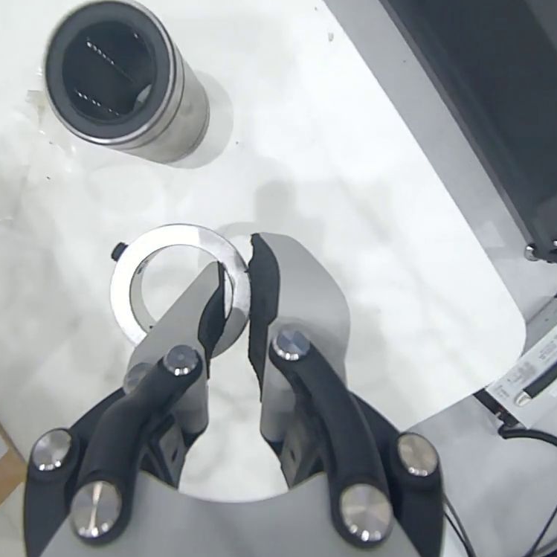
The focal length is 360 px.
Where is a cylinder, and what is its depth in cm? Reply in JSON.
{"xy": [120, 84], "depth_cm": 16.3}
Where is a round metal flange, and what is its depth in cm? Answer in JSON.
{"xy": [129, 324], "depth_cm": 12.3}
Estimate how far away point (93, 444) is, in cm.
6.8
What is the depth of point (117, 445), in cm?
6.7
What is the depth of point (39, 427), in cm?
24.0
